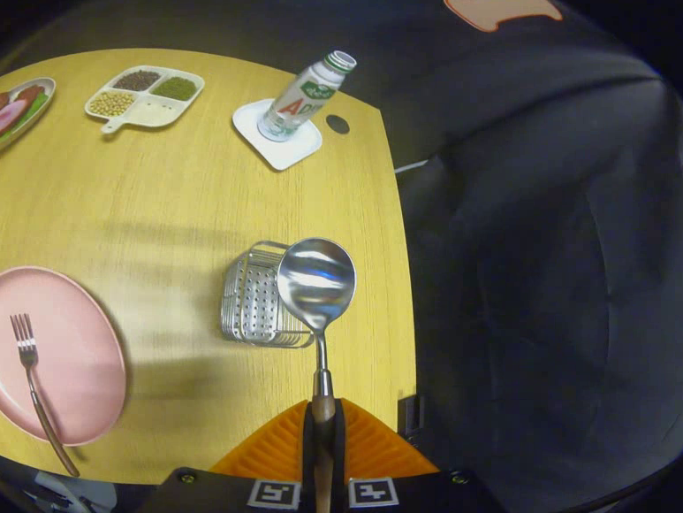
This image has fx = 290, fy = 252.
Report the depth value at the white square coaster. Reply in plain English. The camera is 41.9 centimeters from the white square coaster.
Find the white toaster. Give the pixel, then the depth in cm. I can't tell, because I don't see any white toaster.
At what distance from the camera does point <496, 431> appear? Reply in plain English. The camera is 69.5 centimeters from point <496, 431>.
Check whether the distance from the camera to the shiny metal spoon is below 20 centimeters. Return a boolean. true
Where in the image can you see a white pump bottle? I can't spot any white pump bottle.
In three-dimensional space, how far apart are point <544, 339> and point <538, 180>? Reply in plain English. Looks like 47.0 centimeters.
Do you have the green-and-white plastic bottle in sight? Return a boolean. true
